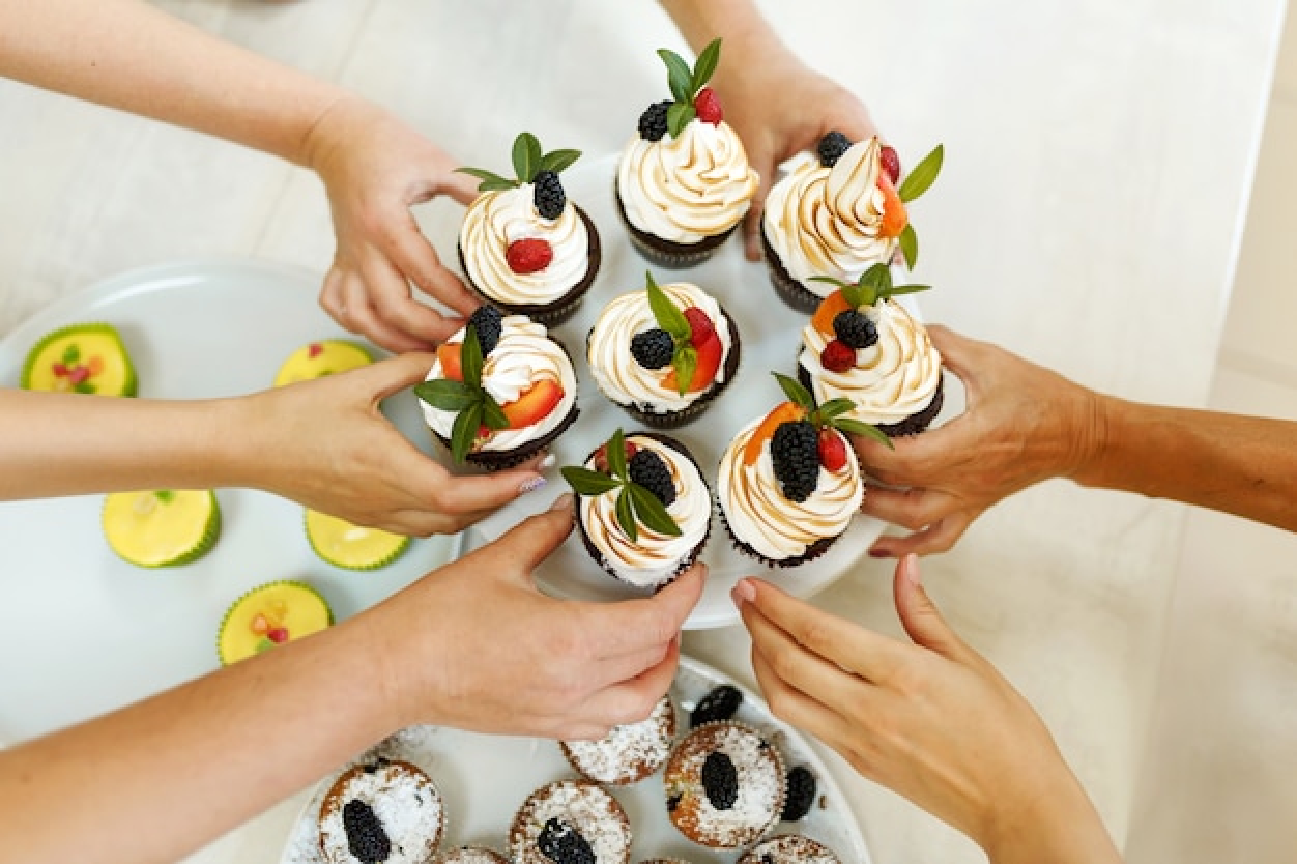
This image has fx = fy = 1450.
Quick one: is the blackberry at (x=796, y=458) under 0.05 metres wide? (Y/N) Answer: Y.
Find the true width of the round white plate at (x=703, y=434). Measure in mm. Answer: 241
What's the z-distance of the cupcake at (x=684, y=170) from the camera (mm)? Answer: 685
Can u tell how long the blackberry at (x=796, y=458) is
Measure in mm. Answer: 34
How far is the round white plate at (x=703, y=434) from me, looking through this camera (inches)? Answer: 27.7
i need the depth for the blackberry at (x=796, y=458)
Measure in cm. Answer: 61.4
